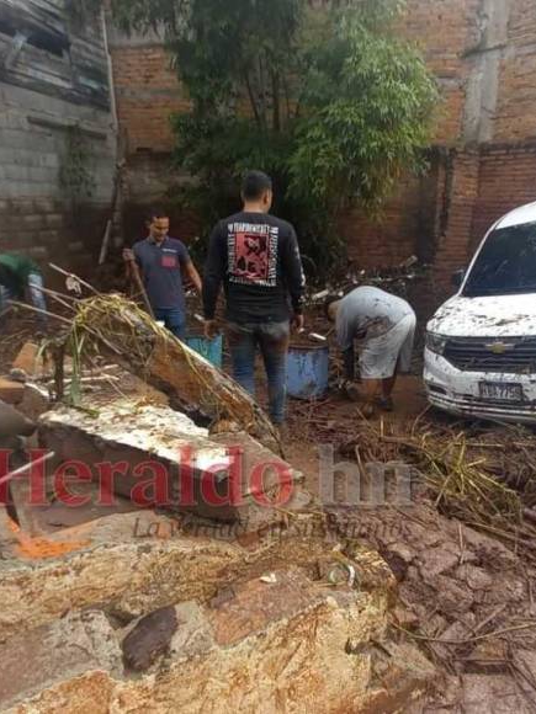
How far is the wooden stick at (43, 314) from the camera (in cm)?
249.4
